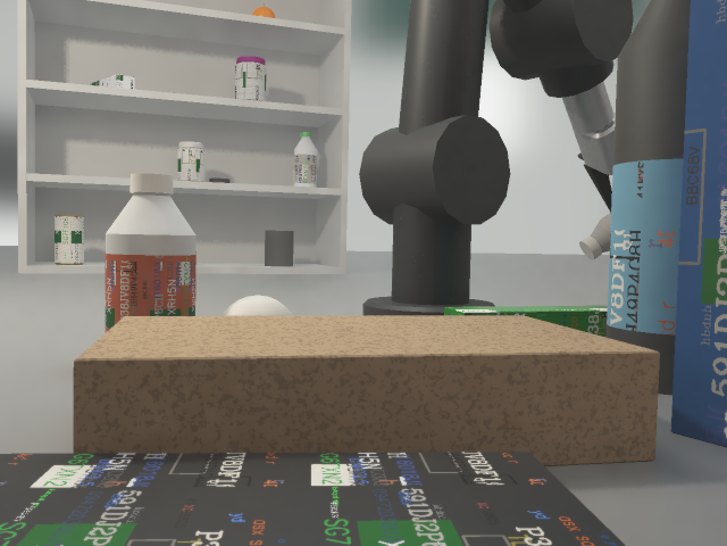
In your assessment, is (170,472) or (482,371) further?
(482,371)

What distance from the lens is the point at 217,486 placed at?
231 millimetres

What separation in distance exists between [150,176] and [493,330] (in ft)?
0.878

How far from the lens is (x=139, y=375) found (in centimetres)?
26.8

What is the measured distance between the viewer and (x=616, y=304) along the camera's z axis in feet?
1.599

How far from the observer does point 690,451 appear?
0.334m

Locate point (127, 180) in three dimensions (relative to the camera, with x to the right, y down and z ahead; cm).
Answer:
(-57.0, -22.4, 167.2)

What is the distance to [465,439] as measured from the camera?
297mm

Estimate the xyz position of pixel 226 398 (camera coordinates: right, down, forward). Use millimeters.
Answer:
(-54, 50, 275)

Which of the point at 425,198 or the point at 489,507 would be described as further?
the point at 425,198

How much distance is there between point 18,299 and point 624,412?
91.3 centimetres

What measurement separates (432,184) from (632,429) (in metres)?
0.365

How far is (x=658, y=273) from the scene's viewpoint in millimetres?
459

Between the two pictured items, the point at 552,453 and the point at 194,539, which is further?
the point at 552,453

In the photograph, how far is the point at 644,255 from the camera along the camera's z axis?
1.524ft

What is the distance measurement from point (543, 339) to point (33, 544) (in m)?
0.241

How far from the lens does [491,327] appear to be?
1.275ft
